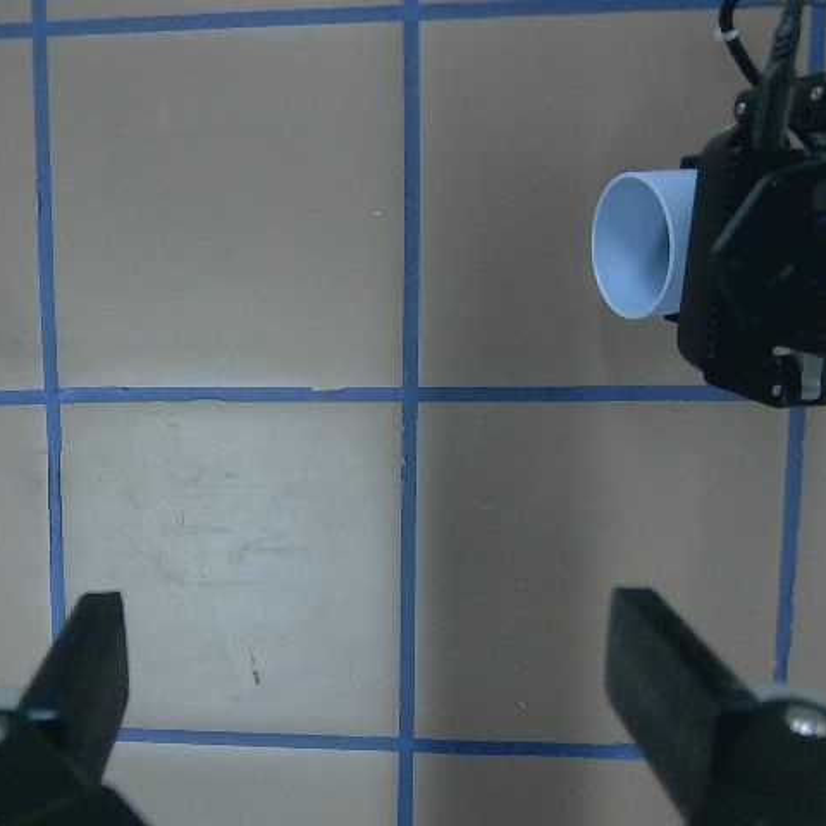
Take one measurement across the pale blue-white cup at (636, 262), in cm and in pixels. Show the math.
Actual size: about 7.6 cm
Edge pixels: (629, 318), (648, 171)
Size in the image = sqrt((648 - 629)^2 + (318 - 171)^2) = 148 px
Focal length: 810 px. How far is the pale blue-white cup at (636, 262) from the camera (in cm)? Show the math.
Distance = focal length * actual size / size in the image = 810 * 7.6 / 148 = 41.6 cm
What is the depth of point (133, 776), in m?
0.565
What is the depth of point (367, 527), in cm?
53.3
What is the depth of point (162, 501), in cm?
54.4
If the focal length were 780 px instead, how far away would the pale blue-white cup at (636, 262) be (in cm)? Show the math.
Distance = focal length * actual size / size in the image = 780 * 7.6 / 148 = 40.1 cm
